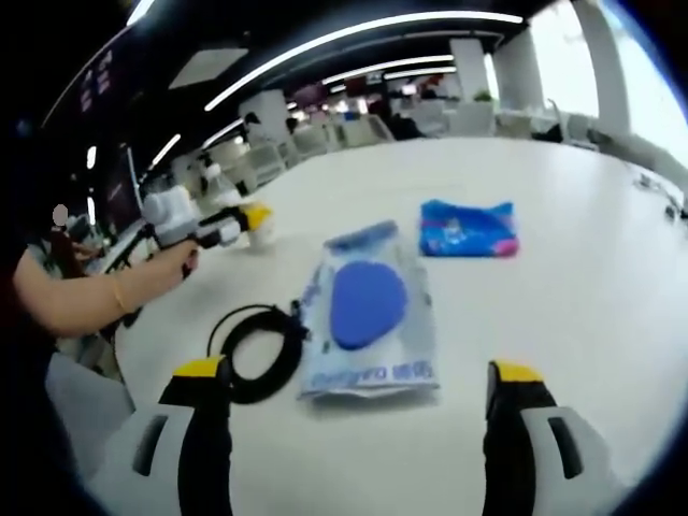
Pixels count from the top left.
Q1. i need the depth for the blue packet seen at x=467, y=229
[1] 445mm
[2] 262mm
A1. [2]

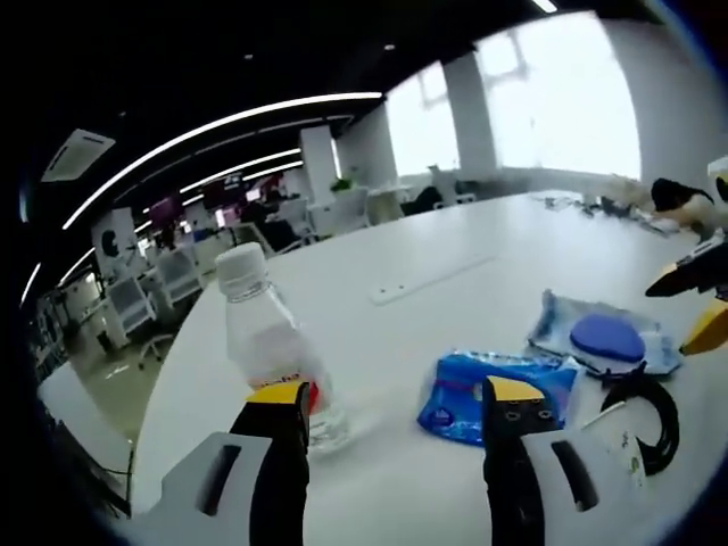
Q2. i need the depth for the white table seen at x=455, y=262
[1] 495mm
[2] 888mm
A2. [1]

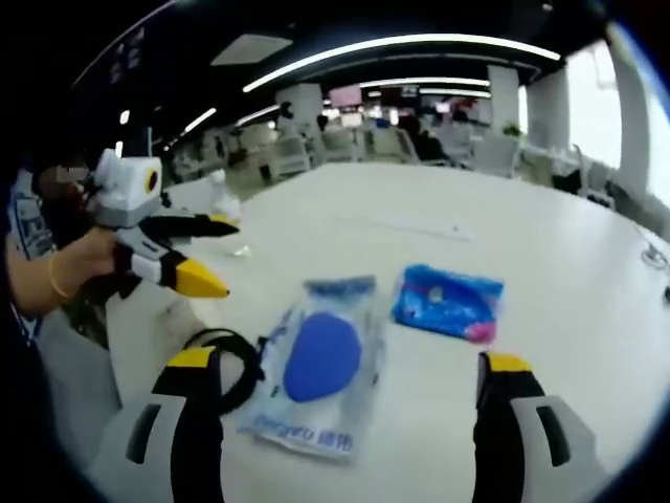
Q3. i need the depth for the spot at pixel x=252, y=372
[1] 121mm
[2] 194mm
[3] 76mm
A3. [2]

